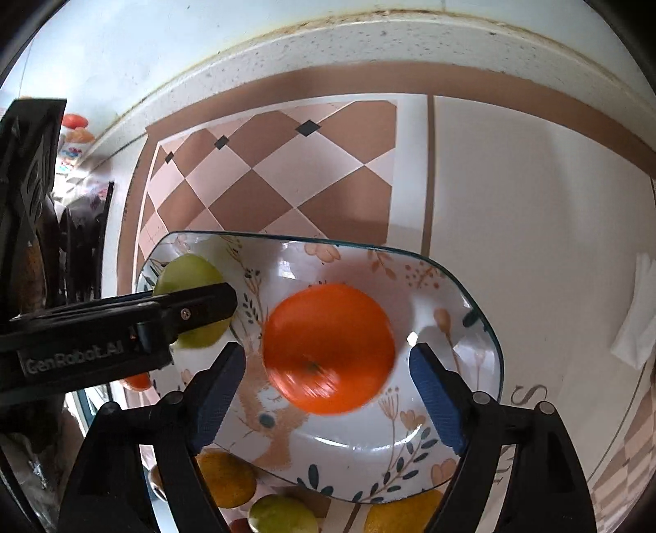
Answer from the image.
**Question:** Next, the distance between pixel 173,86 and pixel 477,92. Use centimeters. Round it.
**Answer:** ~26 cm.

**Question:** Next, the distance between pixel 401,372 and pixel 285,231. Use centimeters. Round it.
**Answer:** ~11 cm.

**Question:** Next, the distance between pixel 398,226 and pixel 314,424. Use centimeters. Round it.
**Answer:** ~13 cm.

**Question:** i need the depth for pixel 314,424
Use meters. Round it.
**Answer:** ~0.14 m.

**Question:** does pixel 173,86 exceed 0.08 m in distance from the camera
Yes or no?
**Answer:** Yes.

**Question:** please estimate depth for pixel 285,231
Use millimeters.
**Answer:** ~159 mm.

